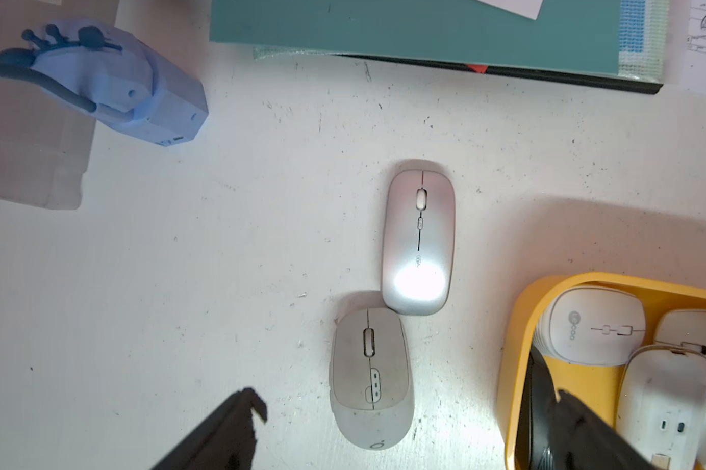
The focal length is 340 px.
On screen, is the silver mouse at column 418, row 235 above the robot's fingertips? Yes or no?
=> Yes.
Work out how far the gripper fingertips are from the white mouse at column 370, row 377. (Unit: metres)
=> roughly 0.169 m
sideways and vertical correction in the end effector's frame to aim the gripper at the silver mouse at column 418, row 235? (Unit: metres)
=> It's 0.013 m right and 0.042 m down in the gripper's frame.
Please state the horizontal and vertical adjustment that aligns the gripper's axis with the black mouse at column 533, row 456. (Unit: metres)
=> To center the black mouse at column 533, row 456 on the tool axis, the gripper moves 0.091 m right and 0.153 m down.
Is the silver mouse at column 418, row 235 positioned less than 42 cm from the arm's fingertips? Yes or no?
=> yes
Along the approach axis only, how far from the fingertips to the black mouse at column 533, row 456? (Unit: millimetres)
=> Close to 78 mm.
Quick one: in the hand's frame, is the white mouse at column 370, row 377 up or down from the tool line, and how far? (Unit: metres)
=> The TCP, moving up or down in the end effector's frame to center on the white mouse at column 370, row 377, needs to go 0.123 m down.
